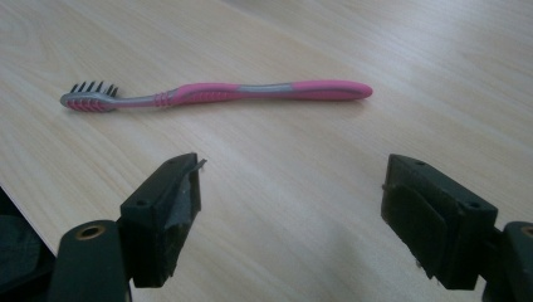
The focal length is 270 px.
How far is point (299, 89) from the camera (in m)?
0.165
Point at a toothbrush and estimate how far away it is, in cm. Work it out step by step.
Position in the image: (220, 95)
Opposite edges: (62, 97), (370, 94)
Size in the image = √((370 − 62)² + (97 − 94)²) = 308 px
Physical size ≈ 18.5 cm
Distance from the camera = focal length × physical size ÷ size in the image = 270 × 18.5 ÷ 308 = 16.2 cm
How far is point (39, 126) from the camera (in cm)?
16.5
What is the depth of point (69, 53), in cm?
19.6
